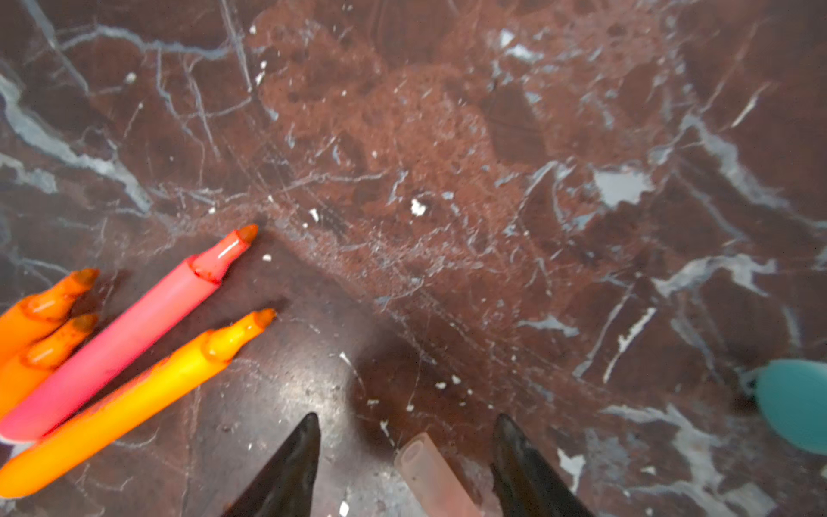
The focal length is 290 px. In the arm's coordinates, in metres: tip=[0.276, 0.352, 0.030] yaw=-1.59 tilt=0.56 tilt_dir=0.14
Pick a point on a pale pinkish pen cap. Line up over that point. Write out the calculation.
Pale pinkish pen cap: at (434, 485)
Going straight down, the gripper lands at: (404, 403)
Gap right in the image ≈ 0.012 m
Gap up in the image ≈ -0.029 m
Image right, in the arm's axes = (cos(yaw), sin(yaw)) = (cos(-1.59), sin(-1.59)) = (-0.019, -1.000)
Image up, in the arm's axes = (-sin(yaw), cos(yaw)) = (1.000, -0.019)
Move = gap right × image right + gap up × image up = 0.012 × (-0.019, -1.000) + (-0.029) × (1.000, -0.019) = (-0.029, -0.011) m
Target = tip + move = (0.276, 0.352) + (-0.029, -0.011) = (0.247, 0.341) m
Length of the move = √((-0.029)² + (-0.011)²) = 0.031 m
Already lined up (within 0.02 m)? 0.031 ≥ 0.02, so no
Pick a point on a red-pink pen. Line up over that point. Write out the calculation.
Red-pink pen: at (185, 288)
Going straight down, the gripper lands at: (404, 403)
Gap right in the image ≈ -0.081 m
Gap up in the image ≈ 0.042 m
Image right, in the arm's axes = (cos(yaw), sin(yaw)) = (cos(-1.59), sin(-1.59)) = (-0.019, -1.000)
Image up, in the arm's axes = (-sin(yaw), cos(yaw)) = (1.000, -0.019)
Move = gap right × image right + gap up × image up = -0.081 × (-0.019, -1.000) + 0.042 × (1.000, -0.019) = (0.044, 0.080) m
Target = tip + move = (0.276, 0.352) + (0.044, 0.080) = (0.320, 0.432) m
Length of the move = √(0.044² + 0.080²) = 0.091 m
Already lined up (within 0.02 m)? 0.091 ≥ 0.02, so no
